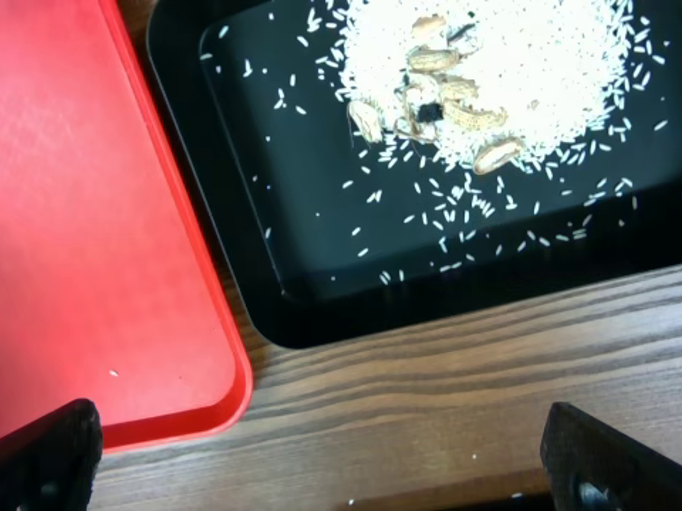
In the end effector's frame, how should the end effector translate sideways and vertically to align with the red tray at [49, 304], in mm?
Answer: Left by 181 mm, then down by 85 mm
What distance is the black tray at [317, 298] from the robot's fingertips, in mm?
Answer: Roughly 185 mm
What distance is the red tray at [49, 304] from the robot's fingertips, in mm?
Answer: Roughly 275 mm
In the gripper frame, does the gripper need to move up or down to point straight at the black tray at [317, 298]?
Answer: Down
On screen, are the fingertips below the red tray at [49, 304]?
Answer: Yes
